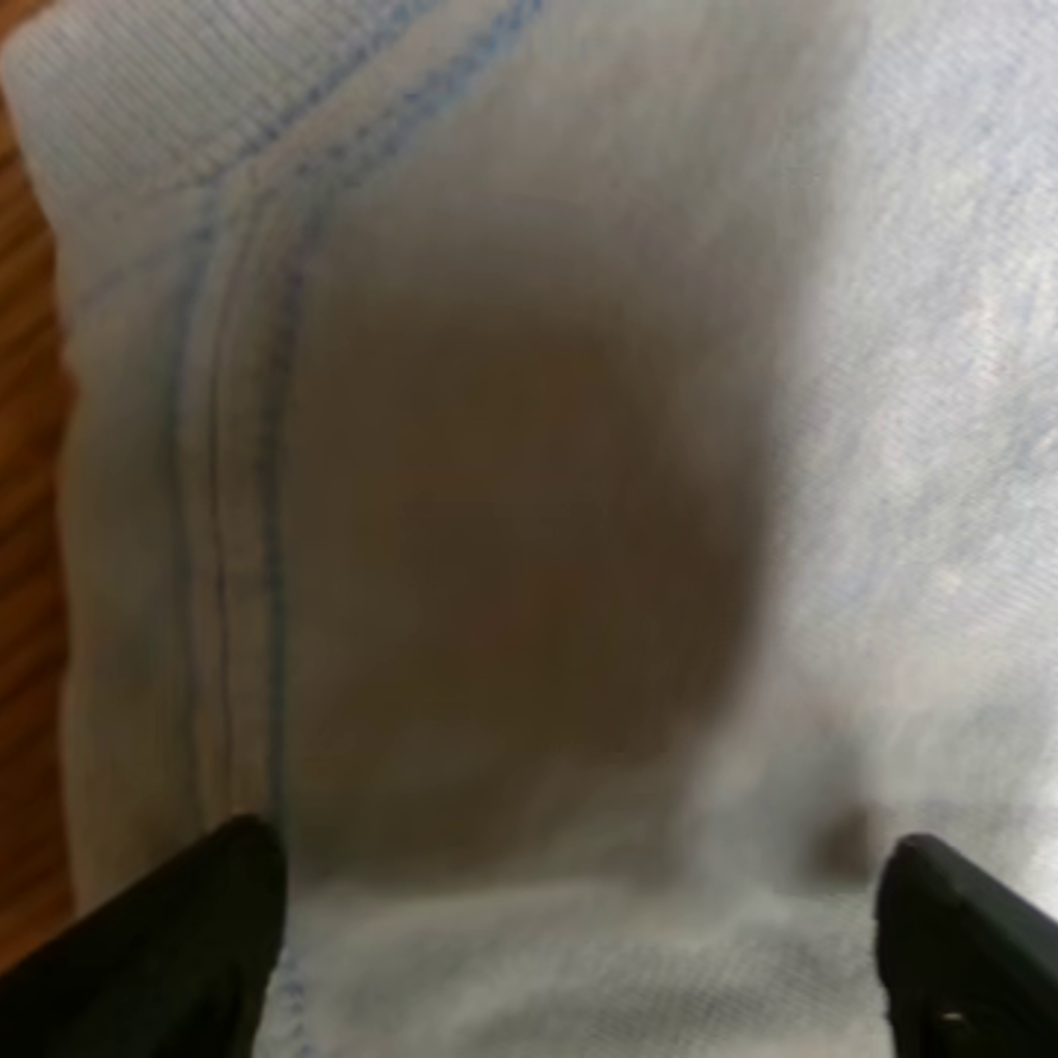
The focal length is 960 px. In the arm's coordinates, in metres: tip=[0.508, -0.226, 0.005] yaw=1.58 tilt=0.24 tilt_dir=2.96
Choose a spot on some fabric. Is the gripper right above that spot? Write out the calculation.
Fabric: at (797, 439)
Spot straight below the gripper: (575, 820)
Offset right in the picture ≈ 0.021 m
Offset up in the picture ≈ 0.042 m
Picture right, in the arm's axes = (cos(yaw), sin(yaw)) = (cos(1.58), sin(1.58)) = (-0.009, 1.000)
Picture up, in the arm's axes = (-sin(yaw), cos(yaw)) = (-1.000, -0.009)
Move = offset right × picture right + offset up × picture up = 0.021 × (-0.009, 1.000) + 0.042 × (-1.000, -0.009) = (-0.042, 0.021) m
Target = tip + move = (0.508, -0.226) + (-0.042, 0.021) = (0.466, -0.205) m
Length of the move = √((-0.042)² + 0.021²) = 0.047 m
Lined up (within 0.02 m)? 0.047 ≥ 0.02, so no
